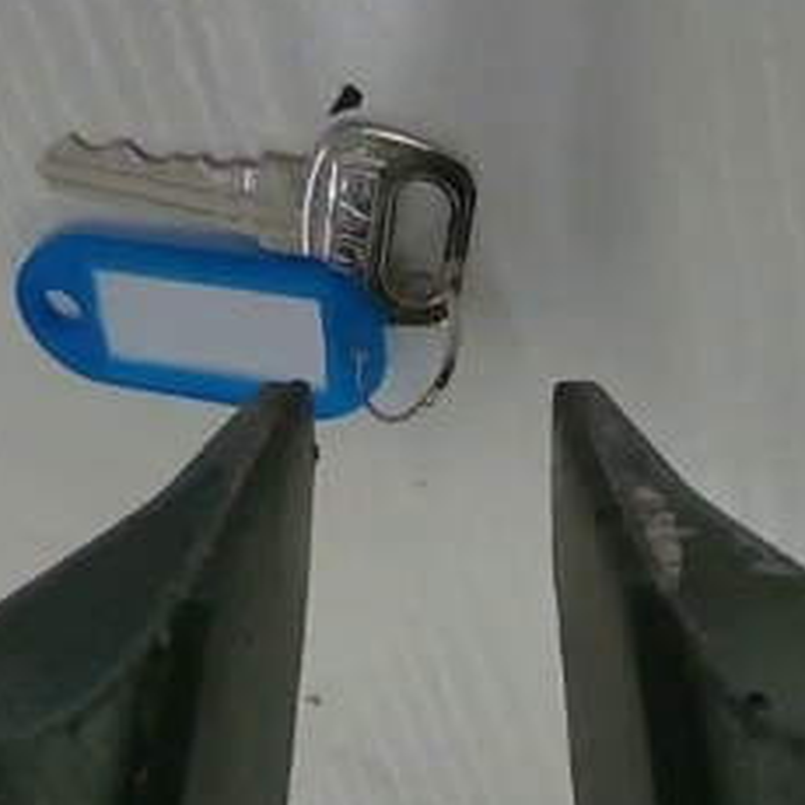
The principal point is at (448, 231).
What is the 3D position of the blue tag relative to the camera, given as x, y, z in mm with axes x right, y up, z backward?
[-34, -10, -169]
